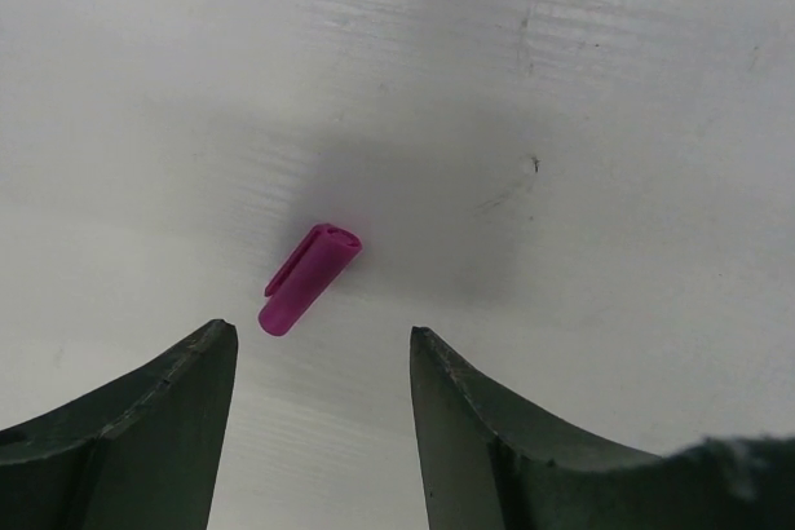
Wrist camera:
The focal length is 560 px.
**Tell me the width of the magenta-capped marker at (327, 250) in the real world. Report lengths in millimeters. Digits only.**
15

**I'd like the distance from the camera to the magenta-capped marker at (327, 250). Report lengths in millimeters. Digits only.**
165

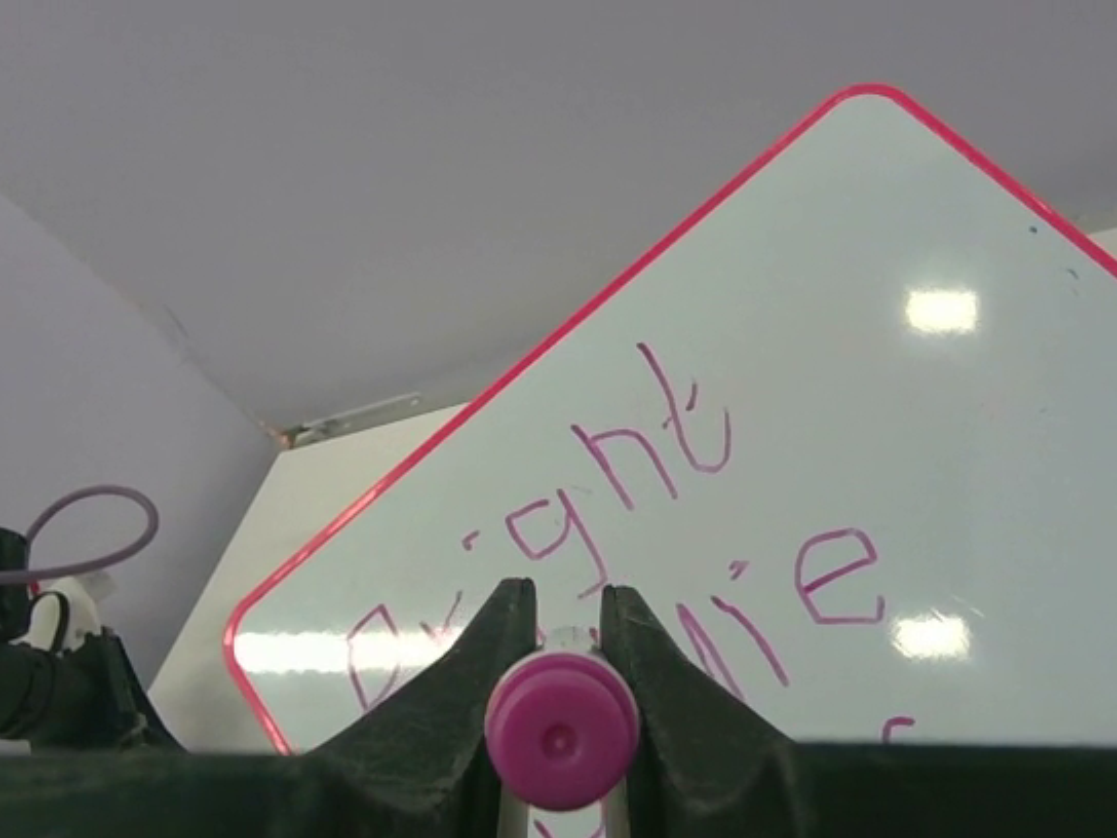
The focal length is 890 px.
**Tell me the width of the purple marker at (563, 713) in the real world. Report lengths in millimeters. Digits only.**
14

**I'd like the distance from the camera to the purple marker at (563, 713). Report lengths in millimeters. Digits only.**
83

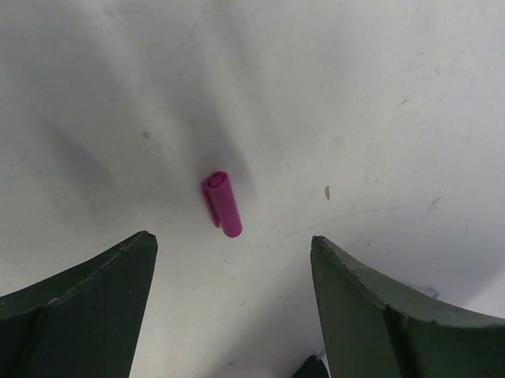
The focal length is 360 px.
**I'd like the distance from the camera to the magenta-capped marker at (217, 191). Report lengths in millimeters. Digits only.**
172

